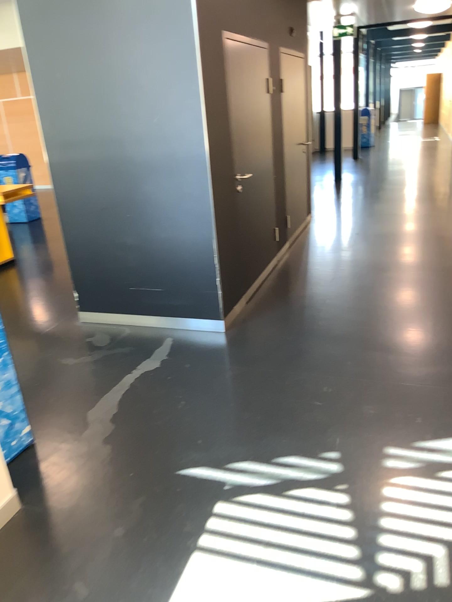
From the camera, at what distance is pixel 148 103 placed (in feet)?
10.3

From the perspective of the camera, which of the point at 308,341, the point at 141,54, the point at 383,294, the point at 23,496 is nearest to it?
the point at 23,496

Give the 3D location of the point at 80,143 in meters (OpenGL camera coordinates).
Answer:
(-0.98, 1.02, -3.38)

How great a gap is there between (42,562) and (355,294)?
9.76 feet

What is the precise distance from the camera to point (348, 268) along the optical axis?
4.62 m

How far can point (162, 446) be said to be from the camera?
2.44 m

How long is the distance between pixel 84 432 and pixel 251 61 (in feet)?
11.2

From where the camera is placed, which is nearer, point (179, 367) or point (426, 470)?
point (426, 470)

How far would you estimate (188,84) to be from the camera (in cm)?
301

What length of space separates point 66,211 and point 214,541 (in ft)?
8.39

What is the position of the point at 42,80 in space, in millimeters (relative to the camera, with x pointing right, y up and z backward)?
(-1207, 1419, -3301)

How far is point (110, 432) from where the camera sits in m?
2.58

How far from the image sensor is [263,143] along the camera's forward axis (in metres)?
4.80

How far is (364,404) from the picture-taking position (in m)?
2.63

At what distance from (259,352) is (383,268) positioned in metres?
1.86

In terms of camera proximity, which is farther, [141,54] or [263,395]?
[141,54]

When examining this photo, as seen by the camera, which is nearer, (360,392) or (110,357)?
(360,392)

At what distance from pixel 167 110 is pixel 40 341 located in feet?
6.21

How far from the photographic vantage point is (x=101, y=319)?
386cm

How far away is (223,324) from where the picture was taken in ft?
12.1

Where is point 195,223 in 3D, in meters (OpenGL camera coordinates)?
(-0.20, 0.47, -3.34)

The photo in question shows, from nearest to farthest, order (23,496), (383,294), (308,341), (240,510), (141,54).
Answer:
(240,510) → (23,496) → (141,54) → (308,341) → (383,294)

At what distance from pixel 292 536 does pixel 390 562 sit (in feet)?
1.16
